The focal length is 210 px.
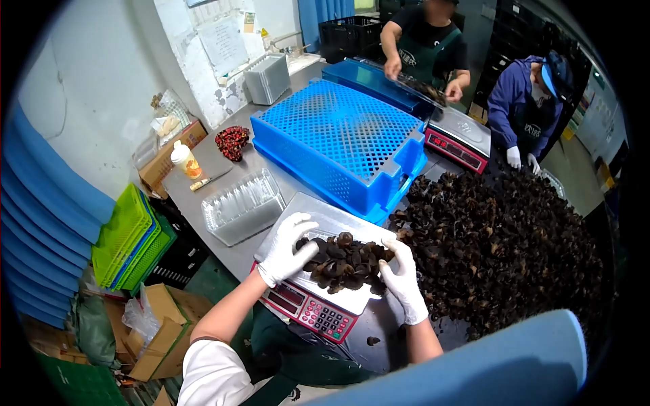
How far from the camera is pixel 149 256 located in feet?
3.087

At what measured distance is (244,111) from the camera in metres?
1.002

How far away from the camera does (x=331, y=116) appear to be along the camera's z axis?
2.089 feet

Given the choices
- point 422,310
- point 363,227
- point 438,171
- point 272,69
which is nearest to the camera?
point 422,310

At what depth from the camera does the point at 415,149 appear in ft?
1.892

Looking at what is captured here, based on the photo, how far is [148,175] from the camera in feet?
2.719

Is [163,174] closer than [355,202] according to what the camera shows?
No

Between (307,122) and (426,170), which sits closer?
(307,122)

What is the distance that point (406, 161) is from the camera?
63.0 cm

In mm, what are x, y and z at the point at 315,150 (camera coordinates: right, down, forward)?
(-6, -157, 575)

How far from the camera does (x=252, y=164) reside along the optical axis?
0.796m

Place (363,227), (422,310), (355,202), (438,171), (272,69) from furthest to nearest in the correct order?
(272,69)
(438,171)
(355,202)
(363,227)
(422,310)

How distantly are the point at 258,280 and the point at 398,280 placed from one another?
0.256 metres

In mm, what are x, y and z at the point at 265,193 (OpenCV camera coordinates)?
(-148, -35, 583)

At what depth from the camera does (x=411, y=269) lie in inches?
13.99

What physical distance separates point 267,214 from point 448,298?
0.576m

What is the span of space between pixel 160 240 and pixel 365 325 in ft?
3.843

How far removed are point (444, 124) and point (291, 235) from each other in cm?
74.4

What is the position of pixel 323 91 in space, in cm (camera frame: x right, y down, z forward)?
(2.4, -44.7, 72.3)

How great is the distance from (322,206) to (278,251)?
0.206 meters

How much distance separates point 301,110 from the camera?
666mm

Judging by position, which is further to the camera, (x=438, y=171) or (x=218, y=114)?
(x=218, y=114)

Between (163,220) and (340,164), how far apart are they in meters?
1.283
